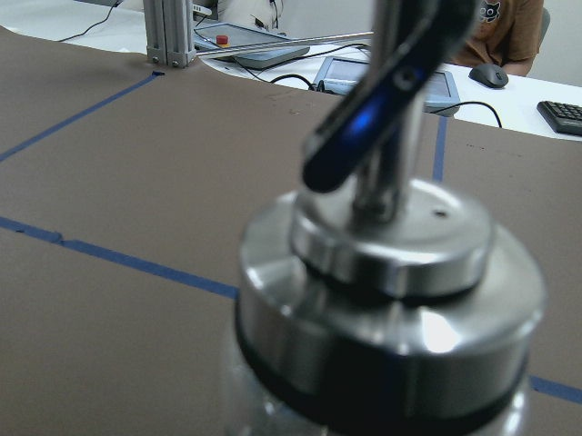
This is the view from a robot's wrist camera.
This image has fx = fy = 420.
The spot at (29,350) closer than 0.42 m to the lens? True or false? True.
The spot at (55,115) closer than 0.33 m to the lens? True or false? False.
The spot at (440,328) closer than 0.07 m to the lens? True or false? False.
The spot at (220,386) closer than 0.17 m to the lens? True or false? False.
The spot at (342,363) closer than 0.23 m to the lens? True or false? True.
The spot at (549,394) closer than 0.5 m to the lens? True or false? True.
